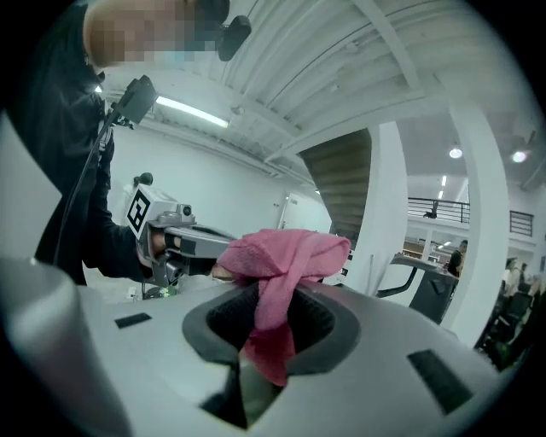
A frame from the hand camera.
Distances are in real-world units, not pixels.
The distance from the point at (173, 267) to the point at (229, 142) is 3.25 m.
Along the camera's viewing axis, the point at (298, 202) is 4.10 m out.
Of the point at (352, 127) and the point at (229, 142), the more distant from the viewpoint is the point at (229, 142).
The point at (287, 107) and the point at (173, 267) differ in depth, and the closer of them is the point at (173, 267).
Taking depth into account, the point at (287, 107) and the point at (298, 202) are 2.90 m apart.
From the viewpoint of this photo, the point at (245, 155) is 2.74 m away.
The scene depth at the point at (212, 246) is 0.15 m.
